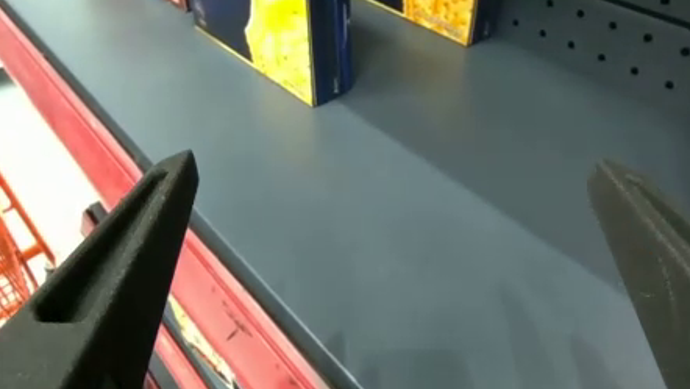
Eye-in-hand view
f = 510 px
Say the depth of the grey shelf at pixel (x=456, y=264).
around 271 millimeters
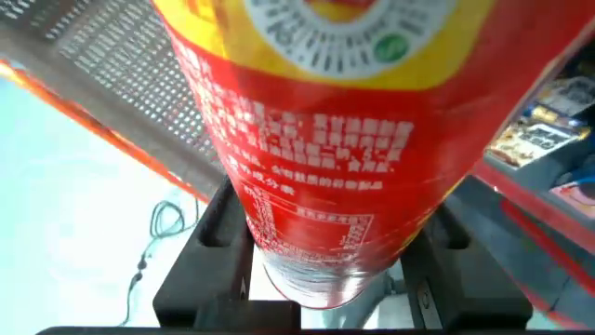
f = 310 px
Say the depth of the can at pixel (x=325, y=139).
around 43 millimeters
